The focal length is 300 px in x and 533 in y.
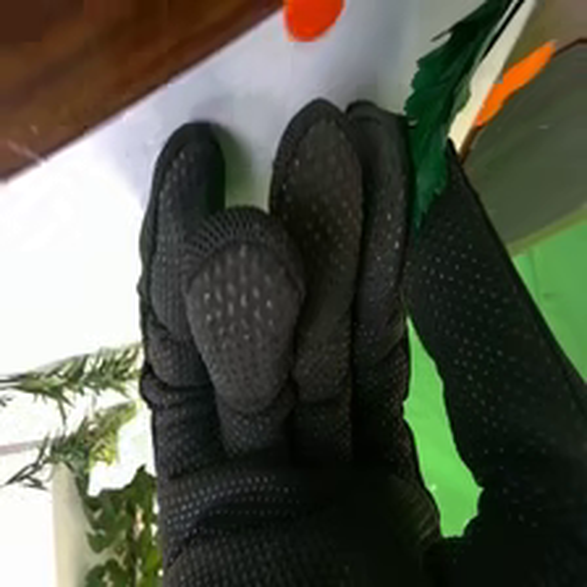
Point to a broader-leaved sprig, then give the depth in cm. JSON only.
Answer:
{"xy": [121, 525], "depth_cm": 257.0}

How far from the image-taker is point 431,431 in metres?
1.201

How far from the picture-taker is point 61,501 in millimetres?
2361

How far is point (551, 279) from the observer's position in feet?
4.016

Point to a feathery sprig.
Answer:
(98, 370)

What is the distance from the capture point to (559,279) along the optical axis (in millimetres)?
1218

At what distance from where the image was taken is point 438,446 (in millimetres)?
1191

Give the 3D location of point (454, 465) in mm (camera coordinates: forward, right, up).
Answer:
(1178, 634, -391)

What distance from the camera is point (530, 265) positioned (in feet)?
4.092

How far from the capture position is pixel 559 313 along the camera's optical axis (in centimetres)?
120.4

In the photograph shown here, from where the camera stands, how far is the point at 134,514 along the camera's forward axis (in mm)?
2654

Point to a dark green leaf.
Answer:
[446, 98]
